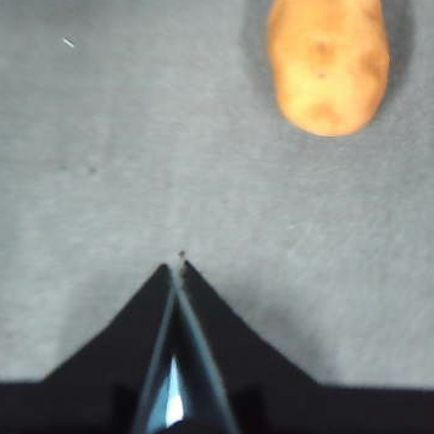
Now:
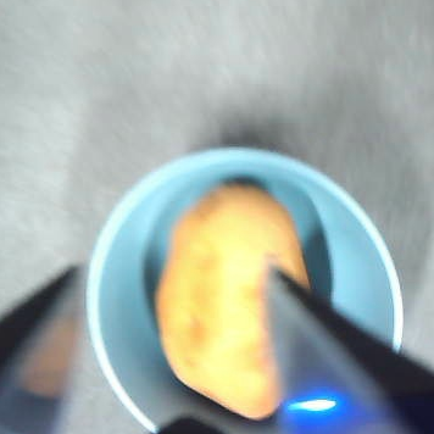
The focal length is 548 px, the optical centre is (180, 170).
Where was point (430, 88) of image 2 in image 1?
[325, 266]
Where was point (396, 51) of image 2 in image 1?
[296, 237]
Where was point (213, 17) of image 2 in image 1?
[160, 214]
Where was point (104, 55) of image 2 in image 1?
[83, 246]
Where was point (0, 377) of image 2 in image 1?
on the gripper
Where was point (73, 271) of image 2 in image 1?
on the gripper
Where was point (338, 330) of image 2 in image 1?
on the gripper
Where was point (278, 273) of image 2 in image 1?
on the gripper
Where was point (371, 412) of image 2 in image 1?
on the gripper
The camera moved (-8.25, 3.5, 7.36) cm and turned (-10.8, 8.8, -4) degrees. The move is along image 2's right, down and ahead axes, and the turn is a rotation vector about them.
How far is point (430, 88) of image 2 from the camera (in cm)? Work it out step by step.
Match in image 1: (325, 266)
Lens distortion: small
Corrected for the turn = (325, 266) rotated by (10.8, -8.8, 4) degrees = (233, 167)
Parallax in x = 233 - 430 = -197 px
Pixels from centre = 233 - 180 = 53 px
Depth = (focal length * move right - pixels from centre * move ahead) / parallax = (548 * (-8.25) - 53 * 7.36) / (-197) = (-4521 - 390.08) / (-197) = -4911.08 / (-197) = 24.9 cm
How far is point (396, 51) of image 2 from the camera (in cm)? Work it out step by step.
Match in image 1: (296, 237)
Lens distortion: small
Corrected for the turn = (296, 237) rotated by (10.8, -8.8, 4) degrees = (208, 138)
Parallax in x = 208 - 396 = -188 px
Pixels from centre = 208 - 180 = 28 px
Depth = (focal length * move right - pixels from centre * move ahead) / parallax = (548 * (-8.25) - 28 * 7.36) / (-188) = (-4521 - 206.08) / (-188) = -4727.08 / (-188) = 25.1 cm
